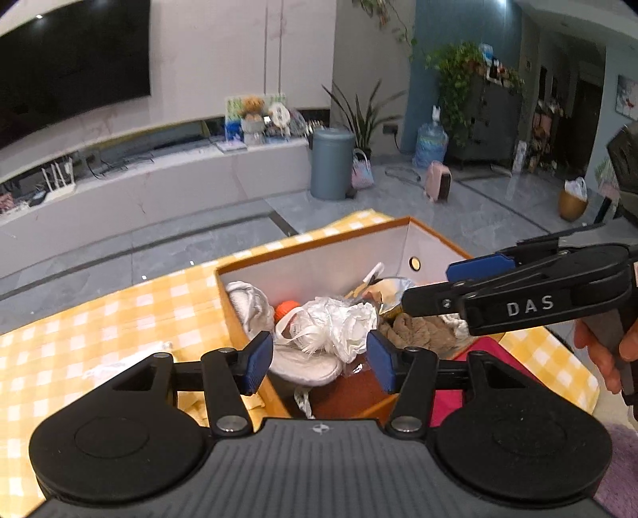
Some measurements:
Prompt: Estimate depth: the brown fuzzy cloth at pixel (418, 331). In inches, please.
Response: About 12.6 inches.

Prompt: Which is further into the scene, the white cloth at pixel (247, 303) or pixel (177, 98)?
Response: Pixel (177, 98) is deeper.

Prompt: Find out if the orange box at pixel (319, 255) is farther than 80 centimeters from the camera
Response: No.

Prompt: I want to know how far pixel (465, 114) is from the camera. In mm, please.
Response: 2043 millimeters or so.

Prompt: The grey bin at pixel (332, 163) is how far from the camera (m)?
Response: Maybe 1.544 meters.

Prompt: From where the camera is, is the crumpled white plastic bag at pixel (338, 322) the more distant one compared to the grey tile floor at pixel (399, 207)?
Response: No.

